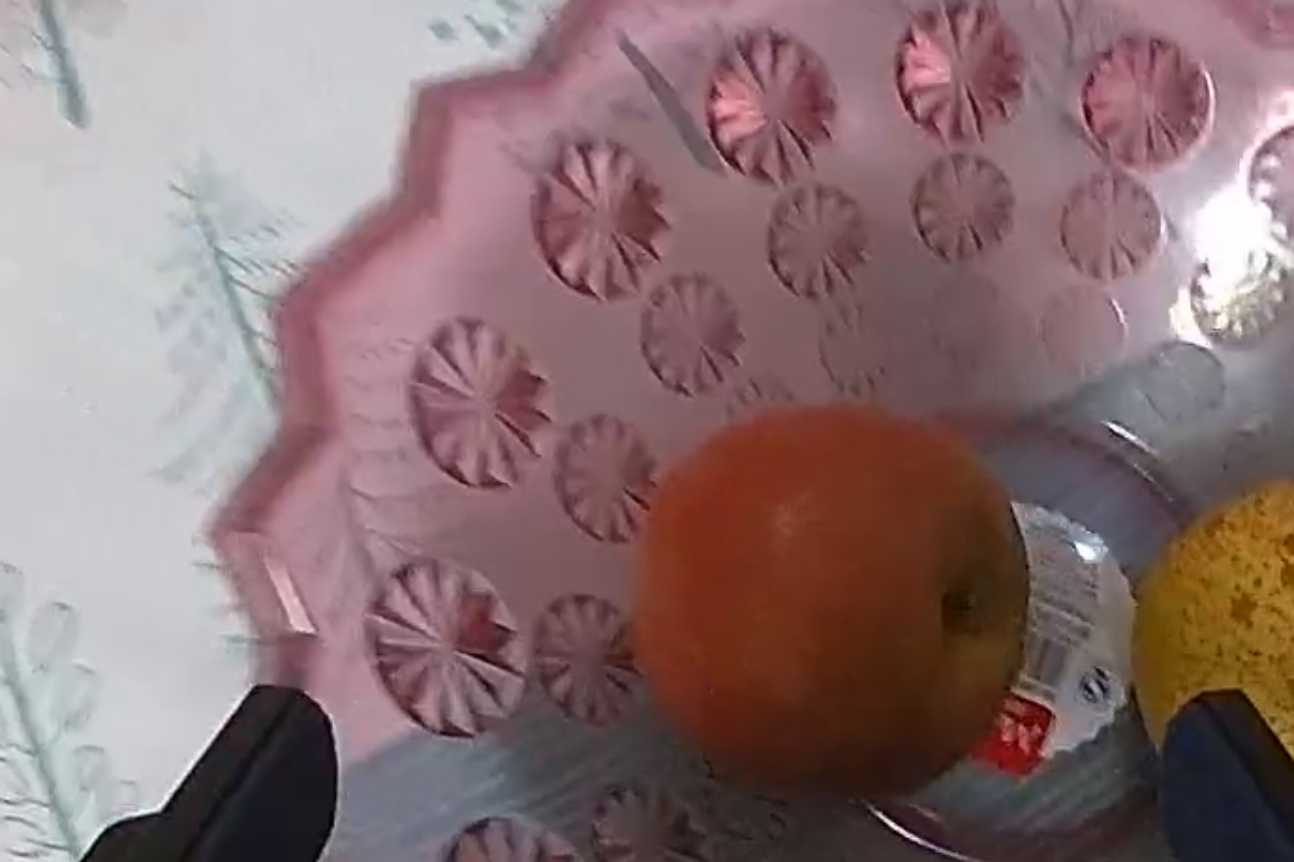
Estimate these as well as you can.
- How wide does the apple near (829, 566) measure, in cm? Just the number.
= 6.4
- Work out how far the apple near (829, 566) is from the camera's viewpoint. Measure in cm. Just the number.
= 16.9
